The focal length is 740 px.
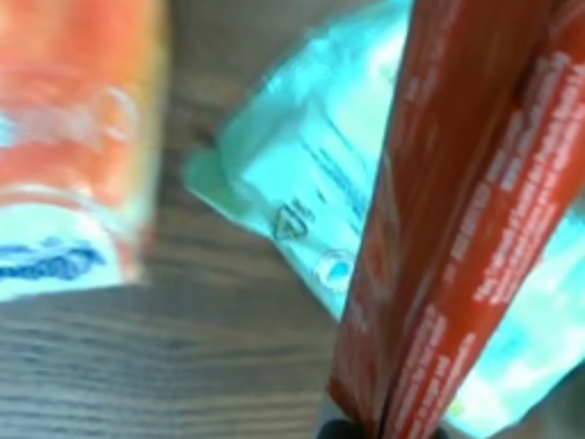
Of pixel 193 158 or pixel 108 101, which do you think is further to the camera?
pixel 193 158

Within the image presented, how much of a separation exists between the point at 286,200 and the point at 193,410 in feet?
0.246

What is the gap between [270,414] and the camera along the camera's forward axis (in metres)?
0.226

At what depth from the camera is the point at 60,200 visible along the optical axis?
16.3 centimetres

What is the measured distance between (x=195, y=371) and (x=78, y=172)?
3.00 inches

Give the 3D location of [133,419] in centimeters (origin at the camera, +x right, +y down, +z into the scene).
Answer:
(-4.3, 5.5, 21.6)

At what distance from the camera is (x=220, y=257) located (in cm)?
20.5

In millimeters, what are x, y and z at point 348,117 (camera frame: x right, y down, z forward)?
(14, -25, 179)

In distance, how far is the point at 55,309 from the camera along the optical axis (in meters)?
0.200

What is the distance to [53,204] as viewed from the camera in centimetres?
16.3

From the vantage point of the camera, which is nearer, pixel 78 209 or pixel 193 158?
pixel 78 209

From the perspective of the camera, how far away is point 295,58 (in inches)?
7.39

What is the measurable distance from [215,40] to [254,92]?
0.016 metres

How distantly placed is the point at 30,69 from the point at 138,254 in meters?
0.045

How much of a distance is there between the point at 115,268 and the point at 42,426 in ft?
0.212

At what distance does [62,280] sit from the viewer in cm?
17.1

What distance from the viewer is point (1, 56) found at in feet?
0.505

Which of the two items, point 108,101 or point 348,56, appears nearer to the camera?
point 108,101

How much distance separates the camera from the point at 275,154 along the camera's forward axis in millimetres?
181

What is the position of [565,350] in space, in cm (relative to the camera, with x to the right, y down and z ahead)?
(7.7, 3.7, 20.3)

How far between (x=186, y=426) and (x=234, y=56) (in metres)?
0.107
